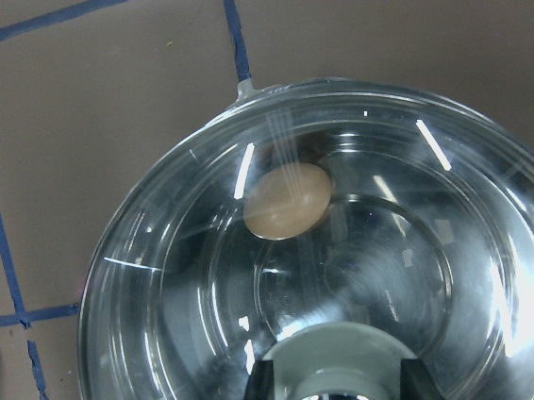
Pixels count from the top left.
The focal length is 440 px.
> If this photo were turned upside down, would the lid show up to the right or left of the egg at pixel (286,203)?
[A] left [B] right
[A] left
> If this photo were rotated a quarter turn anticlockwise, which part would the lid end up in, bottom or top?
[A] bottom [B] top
[B] top
